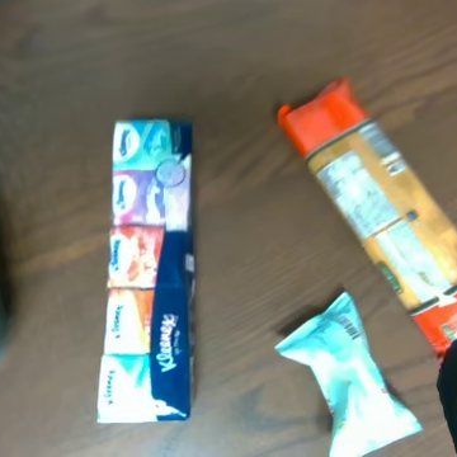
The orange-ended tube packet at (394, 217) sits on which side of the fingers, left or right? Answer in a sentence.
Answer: For alignment with the orange-ended tube packet at (394, 217), the direction of travel is right.
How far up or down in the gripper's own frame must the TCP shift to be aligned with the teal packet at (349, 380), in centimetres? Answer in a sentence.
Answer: The TCP, moving up or down in the tool frame to center on the teal packet at (349, 380), needs to go 18.5 centimetres down.
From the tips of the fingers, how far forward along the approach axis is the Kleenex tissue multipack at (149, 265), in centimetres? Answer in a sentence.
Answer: Projected onto the approach axis, the distance from the fingertips to the Kleenex tissue multipack at (149, 265) comes to 23.3 centimetres.
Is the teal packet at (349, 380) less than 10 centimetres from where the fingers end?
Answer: nope
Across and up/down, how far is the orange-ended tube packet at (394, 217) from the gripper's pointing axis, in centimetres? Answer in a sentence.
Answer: The in-plane displacement from the gripper axis to the orange-ended tube packet at (394, 217) amounts to 16.5 centimetres to the right and 8.4 centimetres down.
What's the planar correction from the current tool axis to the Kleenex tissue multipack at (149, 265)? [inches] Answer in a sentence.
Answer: The sideways and vertical offset from the gripper's axis to the Kleenex tissue multipack at (149, 265) is 2.4 inches to the left and 4.1 inches down.
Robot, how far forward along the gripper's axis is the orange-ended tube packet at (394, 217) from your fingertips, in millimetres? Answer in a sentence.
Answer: Measured along the approach axis, the fingertips are short of the orange-ended tube packet at (394, 217) by 289 millimetres.
